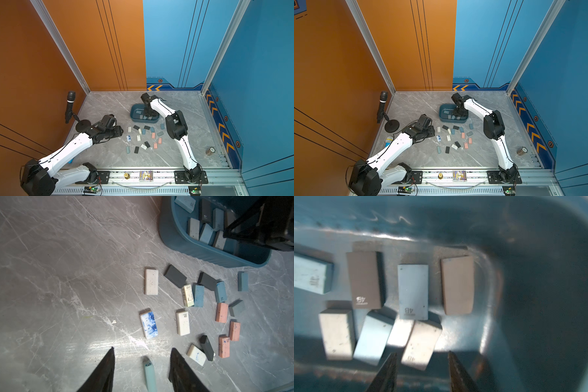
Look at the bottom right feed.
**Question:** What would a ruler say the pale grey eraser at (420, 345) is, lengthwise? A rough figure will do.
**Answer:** Roughly 5 cm

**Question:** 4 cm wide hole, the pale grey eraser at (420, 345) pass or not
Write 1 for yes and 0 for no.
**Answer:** 1

